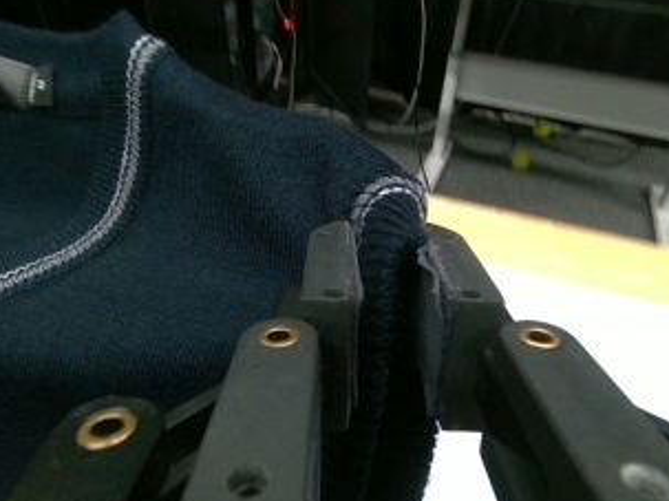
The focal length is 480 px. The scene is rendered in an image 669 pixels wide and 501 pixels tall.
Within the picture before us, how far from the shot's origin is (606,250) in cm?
37.4

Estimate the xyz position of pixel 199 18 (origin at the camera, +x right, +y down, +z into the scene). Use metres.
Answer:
(-0.394, -0.678, 1.406)

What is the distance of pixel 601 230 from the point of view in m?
1.423

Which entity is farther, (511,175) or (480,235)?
(511,175)

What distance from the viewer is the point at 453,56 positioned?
56.64 inches

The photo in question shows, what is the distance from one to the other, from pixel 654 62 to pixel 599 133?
43.2cm

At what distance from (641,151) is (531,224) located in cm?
169.3

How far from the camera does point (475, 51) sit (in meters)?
1.577

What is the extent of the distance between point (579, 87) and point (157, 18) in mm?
1211

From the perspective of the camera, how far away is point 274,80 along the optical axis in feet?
6.013

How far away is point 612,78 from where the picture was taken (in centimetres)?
134.1

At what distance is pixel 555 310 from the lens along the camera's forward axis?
30.3 cm

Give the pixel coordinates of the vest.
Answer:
(151, 239)

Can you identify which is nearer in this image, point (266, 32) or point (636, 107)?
point (636, 107)

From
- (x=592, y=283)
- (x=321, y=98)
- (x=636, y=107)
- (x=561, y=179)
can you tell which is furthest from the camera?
(x=321, y=98)

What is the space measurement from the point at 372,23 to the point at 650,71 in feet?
2.807

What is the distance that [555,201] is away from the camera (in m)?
1.524

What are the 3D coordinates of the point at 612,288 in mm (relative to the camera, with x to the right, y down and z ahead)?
(201, 27, 341)
